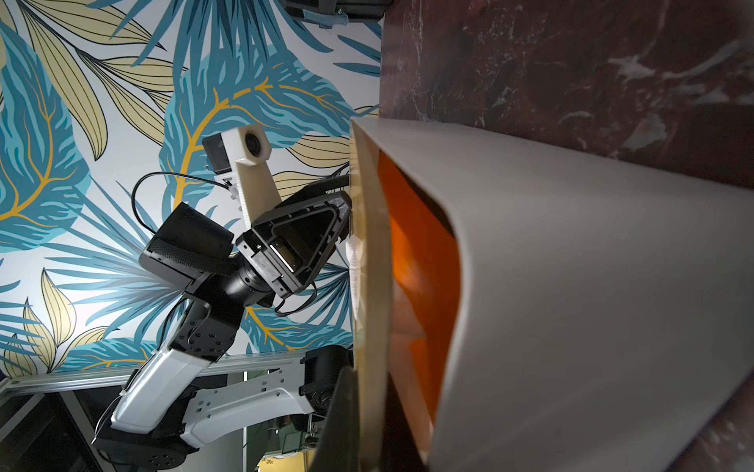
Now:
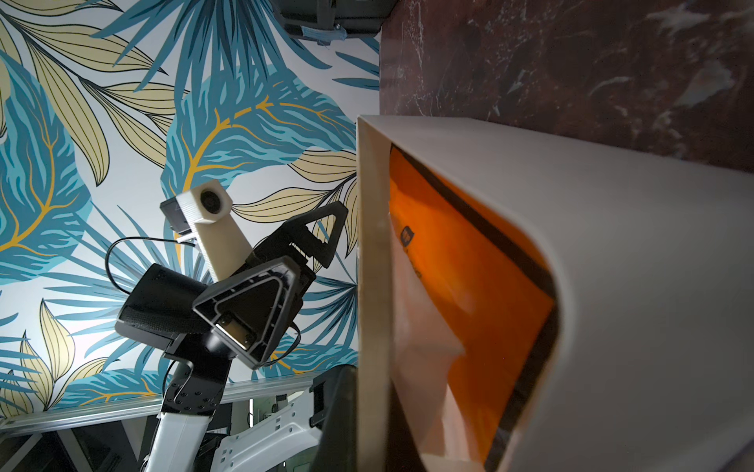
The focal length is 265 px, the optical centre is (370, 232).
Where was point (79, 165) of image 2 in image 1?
[77, 138]
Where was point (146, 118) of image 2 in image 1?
[144, 94]
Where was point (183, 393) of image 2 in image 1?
moved
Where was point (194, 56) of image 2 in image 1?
[193, 33]
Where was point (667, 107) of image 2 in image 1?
[616, 147]
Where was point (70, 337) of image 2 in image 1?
[72, 305]
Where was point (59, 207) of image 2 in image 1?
[58, 179]
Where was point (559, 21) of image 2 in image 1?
[540, 47]
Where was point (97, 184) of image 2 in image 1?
[95, 159]
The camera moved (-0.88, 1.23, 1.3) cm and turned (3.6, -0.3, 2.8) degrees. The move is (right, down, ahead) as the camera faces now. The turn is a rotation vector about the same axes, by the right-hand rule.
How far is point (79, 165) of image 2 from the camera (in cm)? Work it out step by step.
Same point in image 1: (77, 138)
Lens distortion: small
Without the rotation = (77, 138) rotated by (-3.6, 0.3, -2.8) degrees = (82, 171)
Disparity in y = 171 - 165 = 6 px, too small to triangulate
Estimated depth ~ 51.3 cm
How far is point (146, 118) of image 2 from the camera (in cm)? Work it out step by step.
Same point in image 1: (144, 94)
Lens distortion: small, but non-square pixels can throw off triangulation
Estimated depth ~ 51.2 cm
